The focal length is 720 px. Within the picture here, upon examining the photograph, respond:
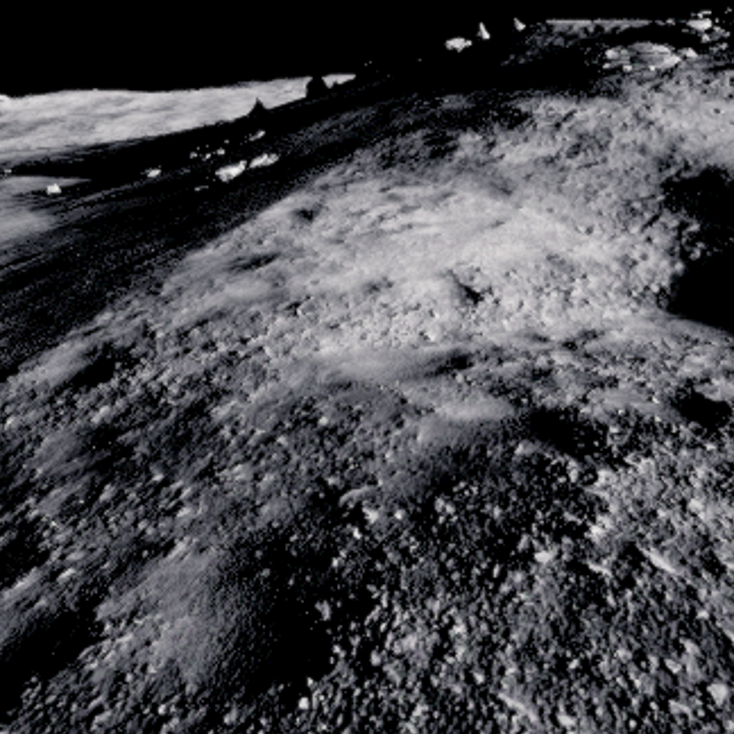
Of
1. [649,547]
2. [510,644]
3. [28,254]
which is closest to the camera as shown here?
[510,644]

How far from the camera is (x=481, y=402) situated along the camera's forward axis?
5.13 metres

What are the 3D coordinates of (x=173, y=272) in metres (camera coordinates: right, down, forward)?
(-2.48, -1.23, 9.09)

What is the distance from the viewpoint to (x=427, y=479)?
4095 millimetres

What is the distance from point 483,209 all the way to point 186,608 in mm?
10173

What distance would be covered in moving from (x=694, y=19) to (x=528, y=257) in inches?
1023

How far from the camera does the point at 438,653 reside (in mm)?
2871

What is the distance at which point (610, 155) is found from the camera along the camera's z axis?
15630 mm

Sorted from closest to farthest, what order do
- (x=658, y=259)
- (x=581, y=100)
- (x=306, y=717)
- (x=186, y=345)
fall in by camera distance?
(x=306, y=717) → (x=186, y=345) → (x=658, y=259) → (x=581, y=100)

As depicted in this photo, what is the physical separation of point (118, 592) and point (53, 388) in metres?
3.29

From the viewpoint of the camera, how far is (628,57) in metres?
24.1

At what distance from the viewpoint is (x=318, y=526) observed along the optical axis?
379 centimetres

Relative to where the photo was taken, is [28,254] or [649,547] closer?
[649,547]

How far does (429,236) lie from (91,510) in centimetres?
734

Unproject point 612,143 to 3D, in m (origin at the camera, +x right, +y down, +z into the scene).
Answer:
(5.68, -5.21, 16.37)

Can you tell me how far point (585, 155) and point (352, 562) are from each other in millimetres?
14389

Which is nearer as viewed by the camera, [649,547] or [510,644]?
[510,644]

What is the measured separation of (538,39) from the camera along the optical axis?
3223 centimetres

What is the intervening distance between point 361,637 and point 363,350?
152 inches

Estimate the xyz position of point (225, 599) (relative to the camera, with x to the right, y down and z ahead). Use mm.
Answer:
(-616, 958, 3335)

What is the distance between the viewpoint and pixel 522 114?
1989 cm

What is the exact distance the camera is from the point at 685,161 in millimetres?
14775
